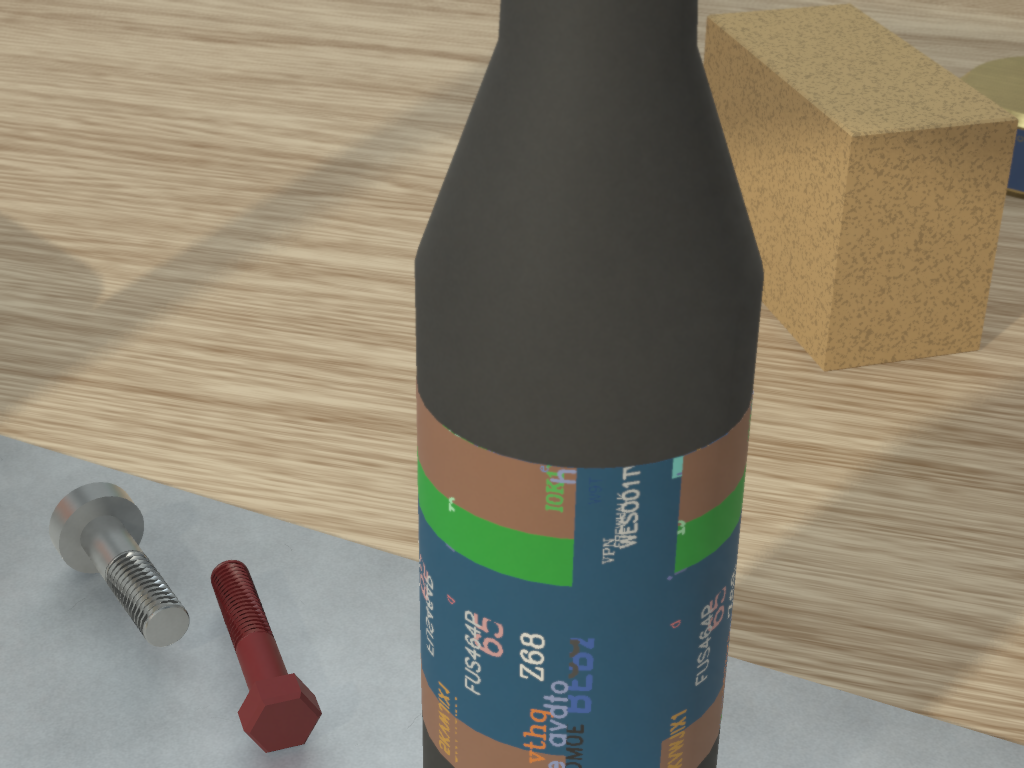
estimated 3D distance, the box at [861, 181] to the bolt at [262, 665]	0.25 meters.
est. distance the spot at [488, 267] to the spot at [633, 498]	0.05 meters.
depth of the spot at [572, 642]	0.30 meters.
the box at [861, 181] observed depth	0.53 meters.
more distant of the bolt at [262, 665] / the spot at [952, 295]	The spot at [952, 295].
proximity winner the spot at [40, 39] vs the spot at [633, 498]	The spot at [633, 498].
